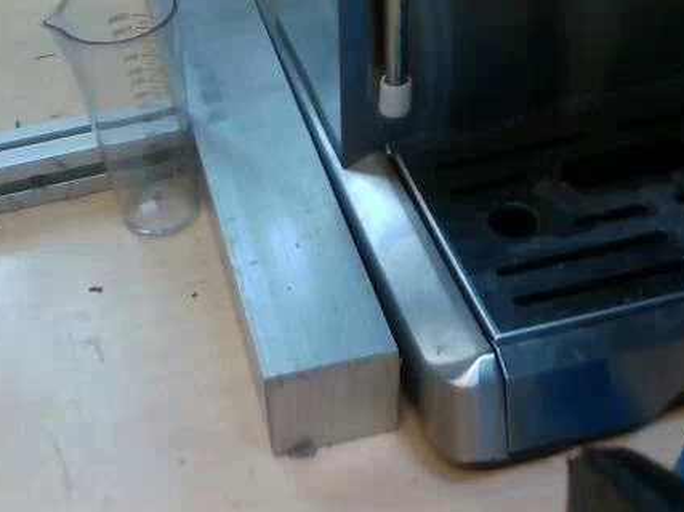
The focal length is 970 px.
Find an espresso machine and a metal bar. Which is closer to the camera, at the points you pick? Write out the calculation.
Espresso machine: pixel (498, 69), depth ≈ 40.1 cm
Metal bar: pixel (324, 351), depth ≈ 35.5 cm
Depths: 35.5 < 40.1
Answer: metal bar
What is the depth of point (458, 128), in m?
0.417
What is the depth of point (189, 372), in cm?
42.3
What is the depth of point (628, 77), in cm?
41.7
